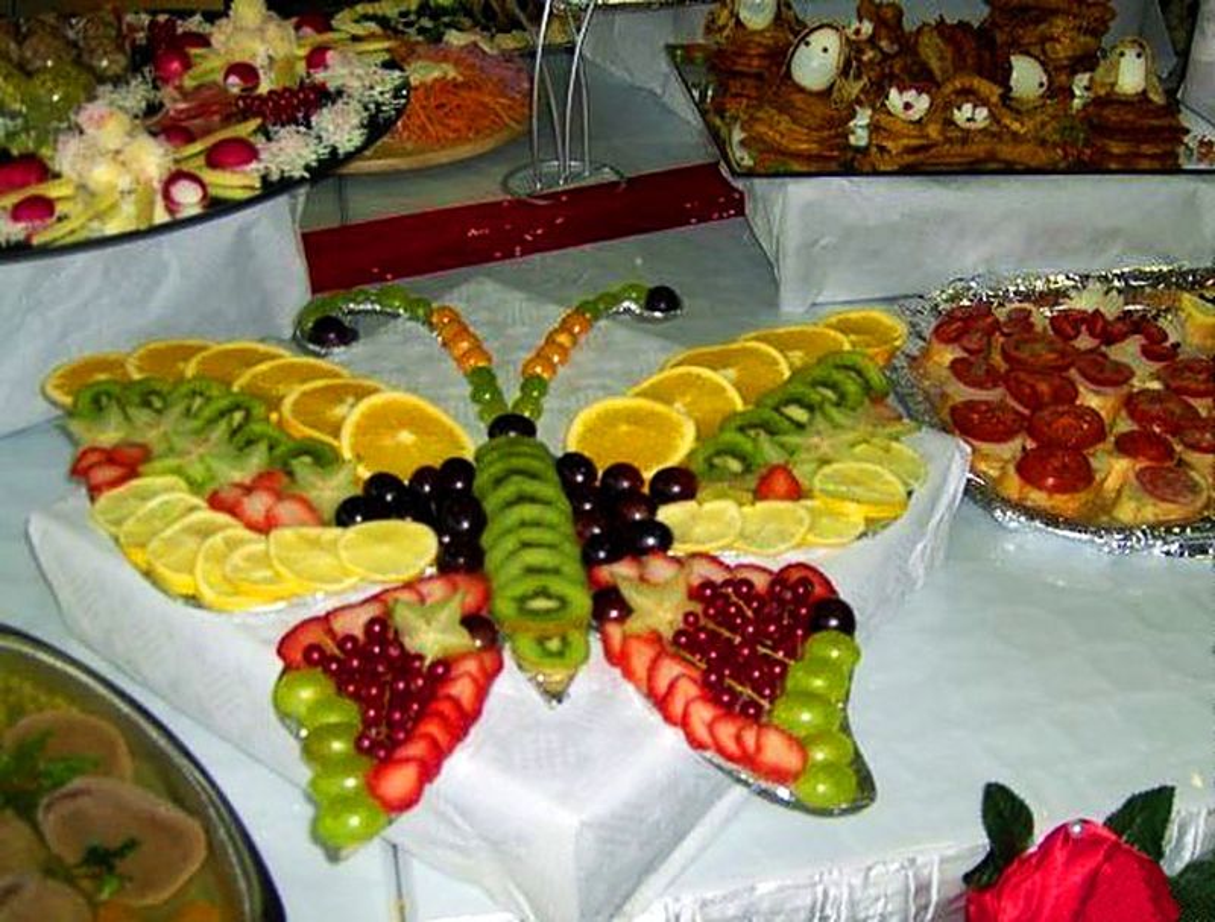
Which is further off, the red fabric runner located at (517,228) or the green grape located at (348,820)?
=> The red fabric runner.
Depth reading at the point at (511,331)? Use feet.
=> 4.3 ft.
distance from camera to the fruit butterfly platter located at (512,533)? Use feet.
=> 3.5 ft.
